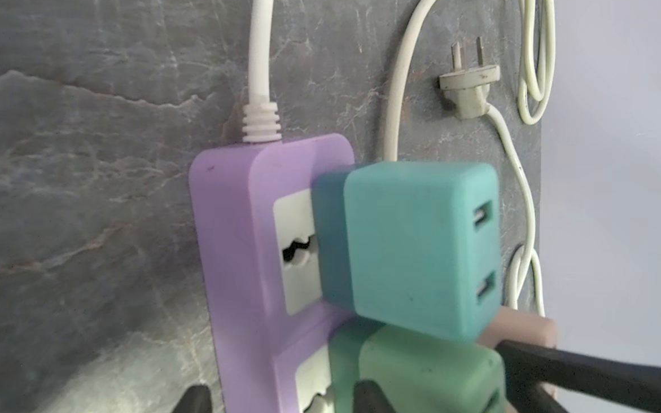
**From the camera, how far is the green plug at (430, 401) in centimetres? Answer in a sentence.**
Seen from the camera, the green plug at (430, 401) lies at a depth of 10.6 cm.

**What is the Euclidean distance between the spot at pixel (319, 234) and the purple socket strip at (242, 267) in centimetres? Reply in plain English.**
Straight-line distance, the spot at pixel (319, 234) to the purple socket strip at (242, 267): 2.6 cm.

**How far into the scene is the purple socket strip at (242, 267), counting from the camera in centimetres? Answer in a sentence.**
Seen from the camera, the purple socket strip at (242, 267) lies at a depth of 10.9 cm.

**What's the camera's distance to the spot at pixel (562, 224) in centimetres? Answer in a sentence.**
The range from the camera to the spot at pixel (562, 224) is 50.2 cm.

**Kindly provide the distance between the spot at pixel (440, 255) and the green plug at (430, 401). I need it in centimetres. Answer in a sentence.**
The green plug at (430, 401) lies at a distance from the spot at pixel (440, 255) of about 3.8 cm.

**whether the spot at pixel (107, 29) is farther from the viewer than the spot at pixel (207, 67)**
nope

